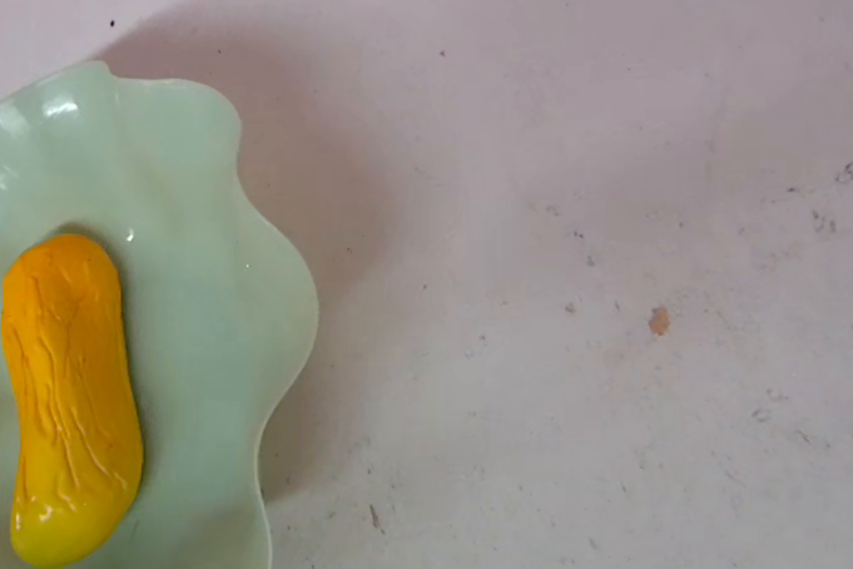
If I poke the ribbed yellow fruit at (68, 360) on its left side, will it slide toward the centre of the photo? Yes
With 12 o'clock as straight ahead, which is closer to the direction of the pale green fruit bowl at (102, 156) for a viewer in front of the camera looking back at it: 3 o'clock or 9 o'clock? 3 o'clock
